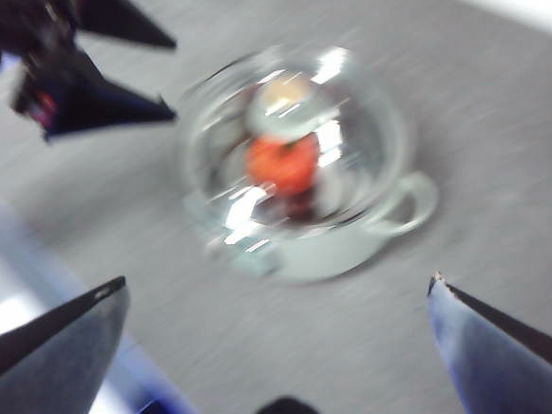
So how far away from us is the orange pumpkin at x=282, y=164 in this picture? (in cm) Answer: 46.5 centimetres.
What's the camera's distance to pixel x=220, y=157? (in cm) Answer: 53.3 centimetres.
Would pixel x=362, y=306 be more than 100 centimetres from the camera in this shot? Answer: No.
Quick one: pixel x=407, y=52 or pixel x=473, y=283, which is farther out from the camera? Answer: Pixel x=407, y=52.
Pixel x=181, y=161 further away than pixel x=227, y=271? Answer: No.
40 centimetres — is pixel x=359, y=5 closer than that to the camera? Answer: No.
